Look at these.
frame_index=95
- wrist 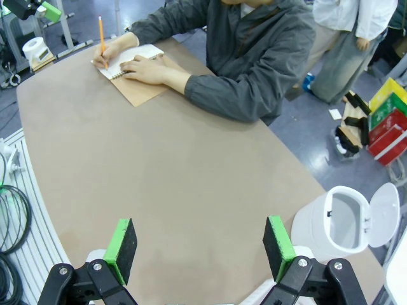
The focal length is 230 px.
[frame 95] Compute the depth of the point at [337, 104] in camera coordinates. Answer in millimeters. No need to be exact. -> 2082 mm
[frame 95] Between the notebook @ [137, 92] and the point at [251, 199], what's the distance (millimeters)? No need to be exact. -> 422 mm
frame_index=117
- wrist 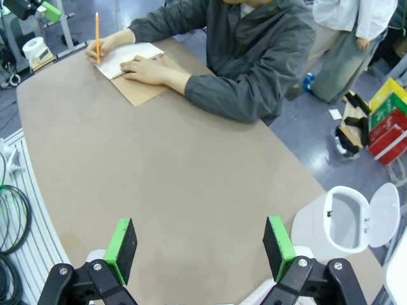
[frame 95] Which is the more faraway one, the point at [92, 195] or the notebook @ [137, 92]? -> the notebook @ [137, 92]
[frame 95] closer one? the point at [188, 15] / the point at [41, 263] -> the point at [41, 263]
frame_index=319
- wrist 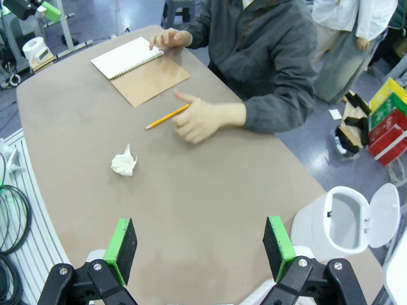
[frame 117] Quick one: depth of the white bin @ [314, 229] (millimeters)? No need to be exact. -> 387 mm
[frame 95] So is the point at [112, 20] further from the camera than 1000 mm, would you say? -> yep
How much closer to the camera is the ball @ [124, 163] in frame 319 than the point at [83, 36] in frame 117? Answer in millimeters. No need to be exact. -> 1645 mm
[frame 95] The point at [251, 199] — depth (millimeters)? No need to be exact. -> 512 mm
